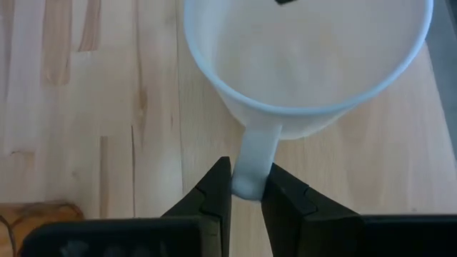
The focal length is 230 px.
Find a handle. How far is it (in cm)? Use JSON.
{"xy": [260, 136], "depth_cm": 8.9}
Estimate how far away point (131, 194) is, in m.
0.304
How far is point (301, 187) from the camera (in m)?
0.076
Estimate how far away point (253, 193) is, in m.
0.089
